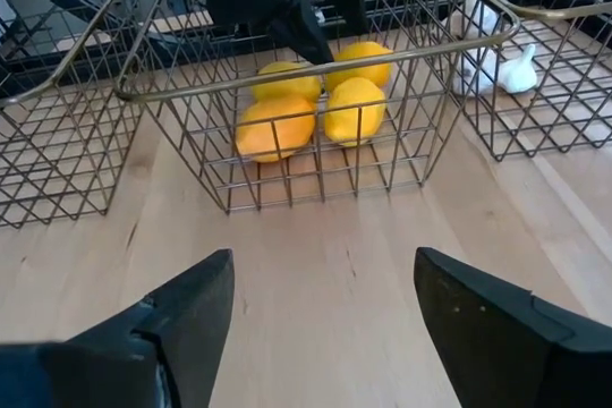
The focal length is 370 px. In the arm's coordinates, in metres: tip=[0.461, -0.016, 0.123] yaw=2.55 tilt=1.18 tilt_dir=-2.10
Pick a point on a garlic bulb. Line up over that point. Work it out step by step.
Garlic bulb: pixel (517, 73)
Where the gripper would land: (340, 405)
Gap right in the image: about 0.190 m
Gap up in the image: about 0.263 m
Image right, in the arm's axes = (cos(yaw), sin(yaw)) = (cos(2.55), sin(2.55)) = (-0.830, 0.558)
Image up, in the arm's axes = (-sin(yaw), cos(yaw)) = (-0.558, -0.830)
Move = gap right * image right + gap up * image up = 0.190 * (-0.830, 0.558) + 0.263 * (-0.558, -0.830) = (-0.304, -0.112) m
New position = tip + move = (0.461, -0.016) + (-0.304, -0.112) = (0.157, -0.128) m
Distance to move = sqrt((-0.304)^2 + (-0.112)^2) = 0.324 m
Lined up before moving (within 0.02 m)? 0.324 >= 0.02, so no
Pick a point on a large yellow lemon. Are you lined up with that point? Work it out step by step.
Large yellow lemon: pixel (355, 91)
Where the gripper would land: (340, 405)
Gap right in the image: about 0.036 m
Gap up in the image: about 0.217 m
Image right, in the arm's axes = (cos(yaw), sin(yaw)) = (cos(2.55), sin(2.55)) = (-0.830, 0.558)
Image up, in the arm's axes = (-sin(yaw), cos(yaw)) = (-0.558, -0.830)
Move = gap right * image right + gap up * image up = 0.036 * (-0.830, 0.558) + 0.217 * (-0.558, -0.830) = (-0.151, -0.160) m
New position = tip + move = (0.461, -0.016) + (-0.151, -0.160) = (0.310, -0.176) m
Distance to move = sqrt((-0.151)^2 + (-0.160)^2) = 0.220 m
Lined up (within 0.02 m)? 0.220 >= 0.02, so no
